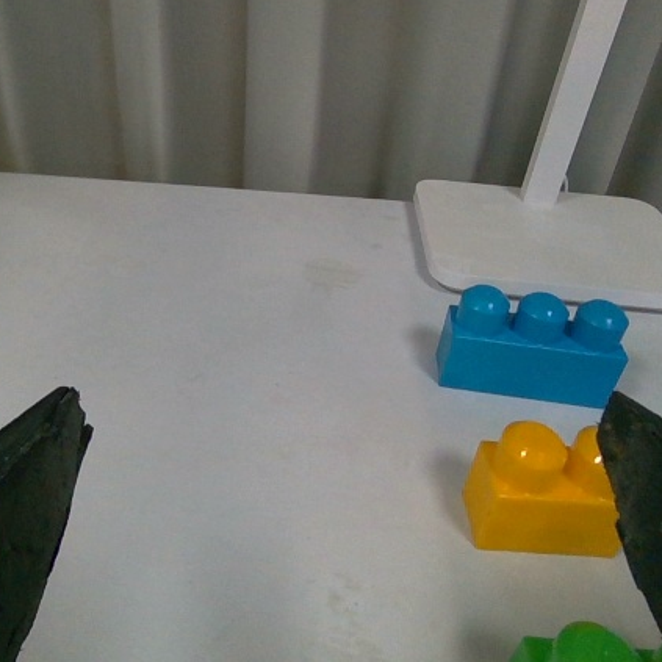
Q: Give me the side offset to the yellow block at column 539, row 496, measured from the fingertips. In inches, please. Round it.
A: About 4 inches right, I think.
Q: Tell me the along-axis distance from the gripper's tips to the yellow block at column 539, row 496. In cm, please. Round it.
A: About 10 centimeters, forward only.
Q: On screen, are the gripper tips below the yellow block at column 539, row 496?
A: No.
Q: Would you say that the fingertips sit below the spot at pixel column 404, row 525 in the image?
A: No.
